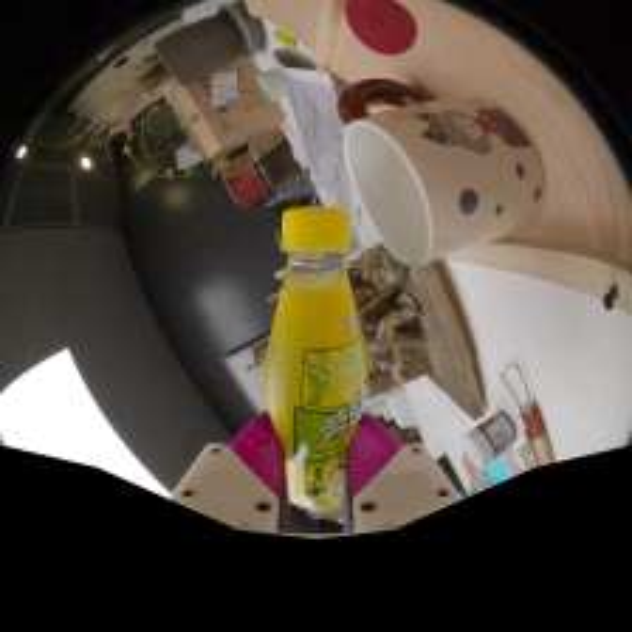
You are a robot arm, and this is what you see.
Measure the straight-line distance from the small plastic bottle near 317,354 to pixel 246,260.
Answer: That's roughly 235 centimeters.
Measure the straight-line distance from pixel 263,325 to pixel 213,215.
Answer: That's roughly 124 centimeters.
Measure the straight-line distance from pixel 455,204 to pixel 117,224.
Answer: That's roughly 338 centimeters.
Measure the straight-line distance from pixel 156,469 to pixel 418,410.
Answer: That's roughly 202 centimeters.
